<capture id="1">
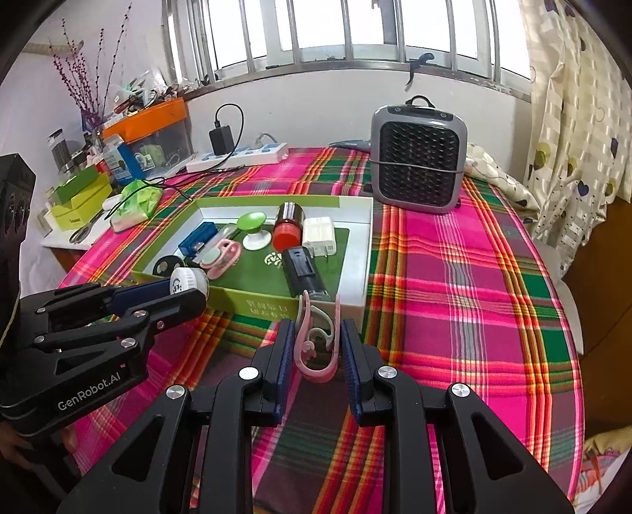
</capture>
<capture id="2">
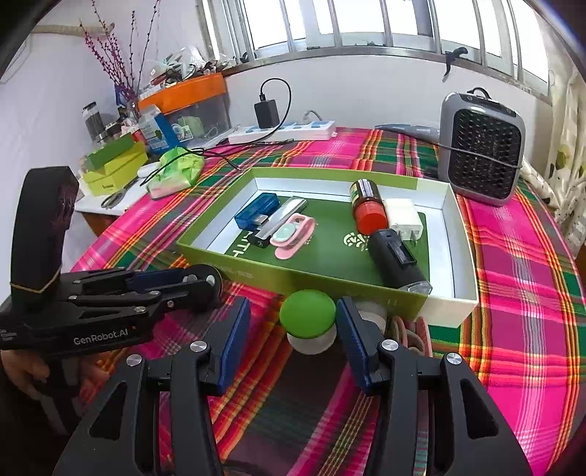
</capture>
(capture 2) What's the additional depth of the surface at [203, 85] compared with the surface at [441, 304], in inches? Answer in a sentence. The surface at [203, 85] sits 15.0 in further back.
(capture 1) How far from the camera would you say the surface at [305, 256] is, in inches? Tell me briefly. Depth: 8.6 in.
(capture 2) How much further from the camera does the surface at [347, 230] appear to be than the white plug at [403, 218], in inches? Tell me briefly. Something like 1.1 in.
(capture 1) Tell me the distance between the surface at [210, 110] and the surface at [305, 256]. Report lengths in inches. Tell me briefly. Best guess: 27.3 in.
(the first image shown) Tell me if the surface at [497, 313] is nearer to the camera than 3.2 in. No
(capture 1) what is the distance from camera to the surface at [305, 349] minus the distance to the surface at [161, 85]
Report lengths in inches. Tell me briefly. Just about -14.4 in.
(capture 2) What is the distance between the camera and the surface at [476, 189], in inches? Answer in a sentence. It's about 7.9 in away.
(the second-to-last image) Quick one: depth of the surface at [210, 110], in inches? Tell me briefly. Estimated at 23.7 in.
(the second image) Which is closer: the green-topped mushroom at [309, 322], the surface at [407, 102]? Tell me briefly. the green-topped mushroom at [309, 322]
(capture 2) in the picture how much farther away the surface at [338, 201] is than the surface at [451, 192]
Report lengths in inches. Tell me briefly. Something like 2.6 in.
